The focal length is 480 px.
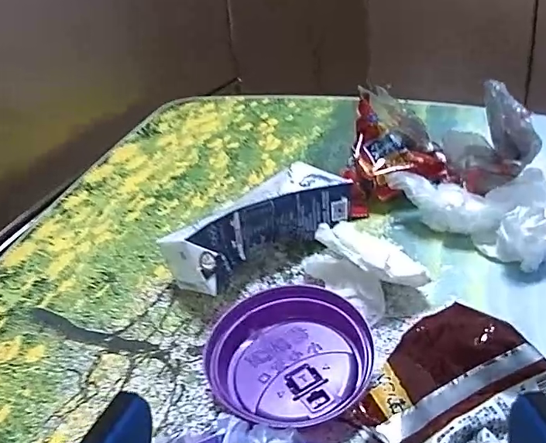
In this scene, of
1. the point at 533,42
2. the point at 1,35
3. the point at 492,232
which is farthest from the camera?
the point at 533,42

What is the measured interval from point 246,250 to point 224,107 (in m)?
0.314

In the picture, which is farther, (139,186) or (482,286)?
(139,186)

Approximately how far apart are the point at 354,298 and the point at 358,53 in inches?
42.01

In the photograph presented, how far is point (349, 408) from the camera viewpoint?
194mm

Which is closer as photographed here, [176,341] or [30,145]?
[176,341]

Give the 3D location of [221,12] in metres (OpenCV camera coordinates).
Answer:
(-0.087, -0.328, 0.697)

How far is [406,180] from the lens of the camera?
31.8 centimetres

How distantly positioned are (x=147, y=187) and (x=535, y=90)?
1.036 metres

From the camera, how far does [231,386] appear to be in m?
0.236

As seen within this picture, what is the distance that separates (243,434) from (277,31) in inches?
31.61

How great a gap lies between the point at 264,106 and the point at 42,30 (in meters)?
0.273

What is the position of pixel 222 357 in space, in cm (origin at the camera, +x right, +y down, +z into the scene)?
(-2.7, 7.1, 24.3)

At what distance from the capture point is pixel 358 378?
8.86 inches

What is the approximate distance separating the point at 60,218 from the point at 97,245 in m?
0.076

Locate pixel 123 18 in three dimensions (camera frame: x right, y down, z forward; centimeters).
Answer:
(-18.9, -25.2, 53.2)

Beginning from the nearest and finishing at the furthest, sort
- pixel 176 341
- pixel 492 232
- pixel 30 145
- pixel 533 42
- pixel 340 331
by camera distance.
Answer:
pixel 340 331, pixel 176 341, pixel 492 232, pixel 30 145, pixel 533 42

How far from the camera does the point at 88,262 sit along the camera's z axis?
34.7 cm

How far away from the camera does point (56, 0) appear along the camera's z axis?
1.444ft

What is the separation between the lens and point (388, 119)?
382 mm

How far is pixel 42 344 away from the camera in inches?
11.07

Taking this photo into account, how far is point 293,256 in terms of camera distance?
0.321 metres

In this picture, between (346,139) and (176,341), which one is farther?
(346,139)
